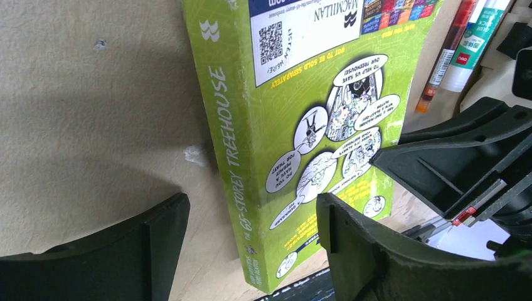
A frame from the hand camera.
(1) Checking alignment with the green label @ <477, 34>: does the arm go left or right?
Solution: Should be right.
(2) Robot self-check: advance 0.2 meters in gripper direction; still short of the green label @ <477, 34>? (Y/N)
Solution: N
